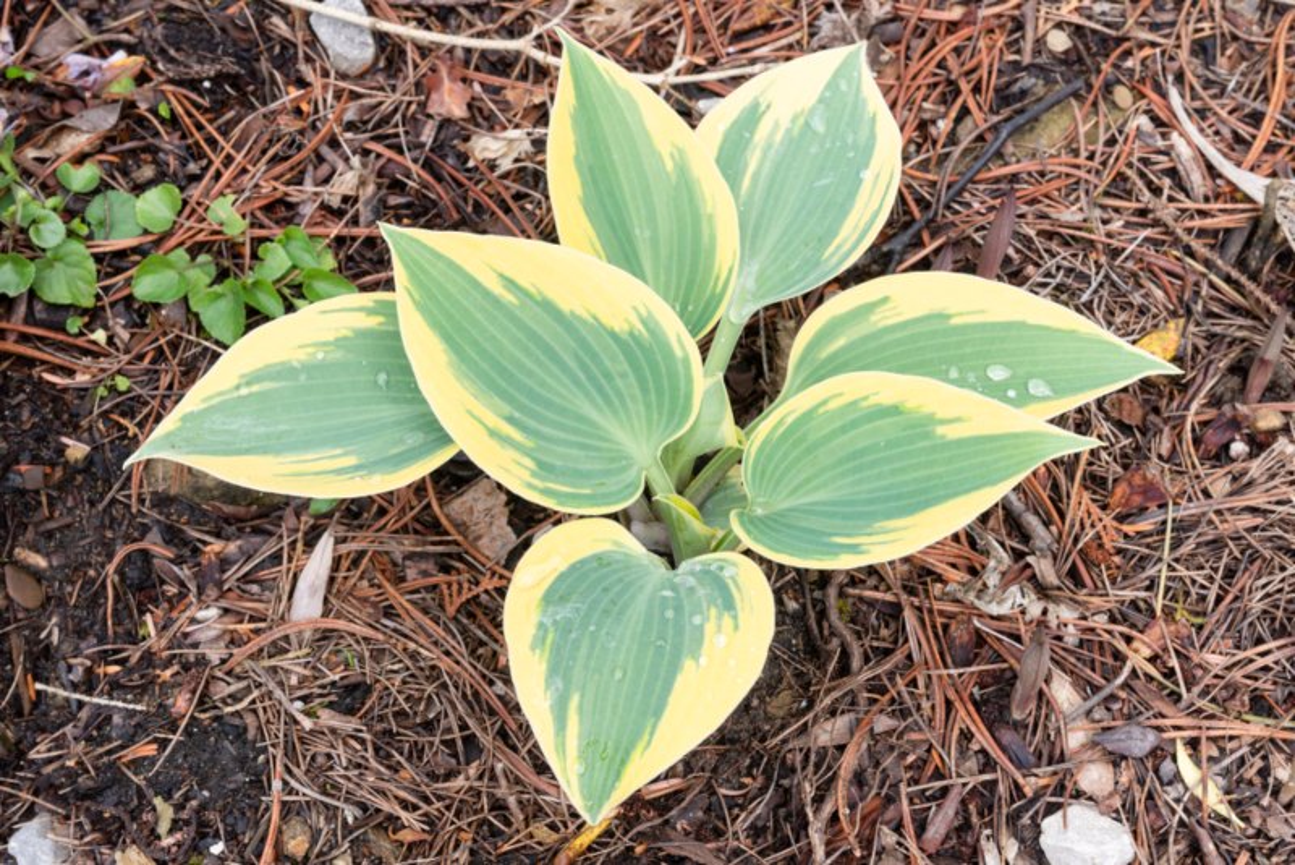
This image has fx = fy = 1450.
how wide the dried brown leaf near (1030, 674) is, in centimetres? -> 1.2
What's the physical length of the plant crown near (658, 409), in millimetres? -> 405
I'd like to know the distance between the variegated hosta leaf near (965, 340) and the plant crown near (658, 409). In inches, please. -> 5.1
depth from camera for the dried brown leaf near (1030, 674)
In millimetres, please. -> 635
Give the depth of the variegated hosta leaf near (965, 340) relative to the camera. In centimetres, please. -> 59.1
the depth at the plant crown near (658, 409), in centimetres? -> 57.3
